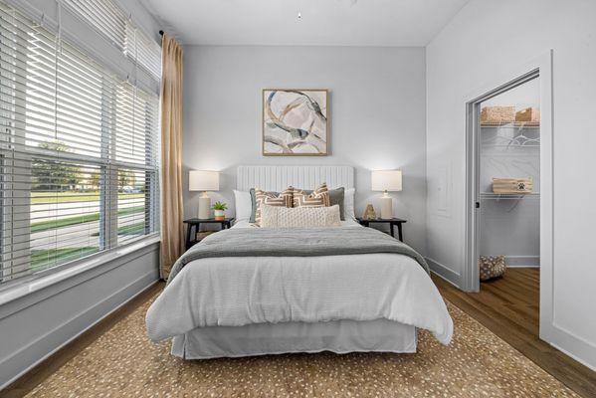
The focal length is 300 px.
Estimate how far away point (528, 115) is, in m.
3.69
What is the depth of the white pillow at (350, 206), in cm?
368.0
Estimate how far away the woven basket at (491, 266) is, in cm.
346.7
